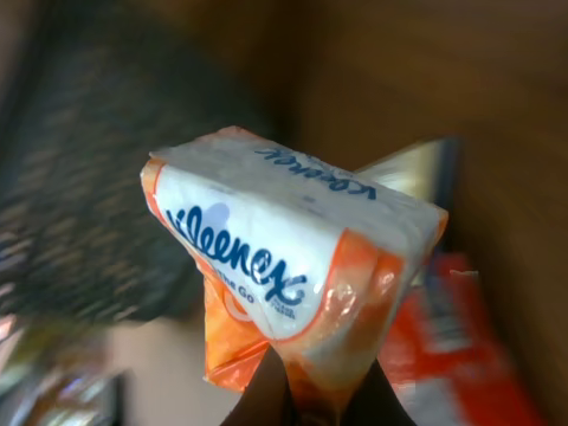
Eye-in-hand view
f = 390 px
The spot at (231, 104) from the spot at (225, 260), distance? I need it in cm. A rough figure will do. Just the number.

38

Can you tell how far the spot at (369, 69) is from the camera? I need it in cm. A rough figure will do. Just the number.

43

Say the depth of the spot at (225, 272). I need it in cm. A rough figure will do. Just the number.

8

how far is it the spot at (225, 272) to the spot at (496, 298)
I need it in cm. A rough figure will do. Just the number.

21

